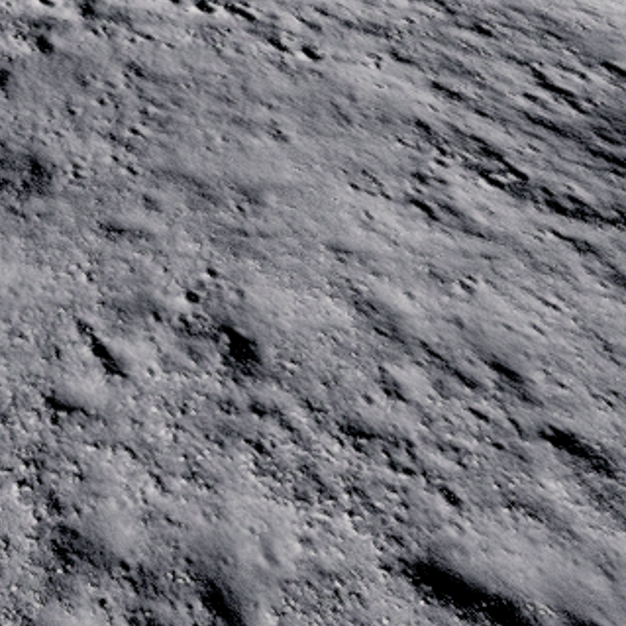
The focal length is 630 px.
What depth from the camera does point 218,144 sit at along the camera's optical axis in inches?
545

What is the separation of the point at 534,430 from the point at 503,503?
147 cm

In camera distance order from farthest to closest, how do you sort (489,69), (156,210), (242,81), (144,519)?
(489,69), (242,81), (156,210), (144,519)

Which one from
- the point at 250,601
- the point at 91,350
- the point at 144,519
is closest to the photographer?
the point at 250,601

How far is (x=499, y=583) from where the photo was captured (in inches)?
294

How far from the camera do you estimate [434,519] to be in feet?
26.1

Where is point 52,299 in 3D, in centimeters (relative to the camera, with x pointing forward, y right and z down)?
(962, -421, -21)

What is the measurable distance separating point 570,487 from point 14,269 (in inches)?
353

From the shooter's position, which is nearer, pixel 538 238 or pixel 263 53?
pixel 538 238

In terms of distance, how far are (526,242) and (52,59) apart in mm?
11915

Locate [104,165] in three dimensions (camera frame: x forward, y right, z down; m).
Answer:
(12.57, -4.26, -2.95)

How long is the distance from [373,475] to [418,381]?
1970mm

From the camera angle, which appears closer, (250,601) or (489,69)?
(250,601)

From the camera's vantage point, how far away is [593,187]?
1487 cm

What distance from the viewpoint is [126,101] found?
1459 cm

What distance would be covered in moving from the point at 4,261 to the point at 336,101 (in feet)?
30.4

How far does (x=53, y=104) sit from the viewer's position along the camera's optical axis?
13982 mm

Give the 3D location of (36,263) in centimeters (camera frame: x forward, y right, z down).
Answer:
(1016, -470, -82)

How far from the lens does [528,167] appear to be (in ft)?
49.5

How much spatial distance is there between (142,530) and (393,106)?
12.5 m

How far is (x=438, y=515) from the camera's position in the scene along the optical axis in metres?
8.01

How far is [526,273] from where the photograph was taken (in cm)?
1221

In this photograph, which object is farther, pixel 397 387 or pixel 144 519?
pixel 397 387
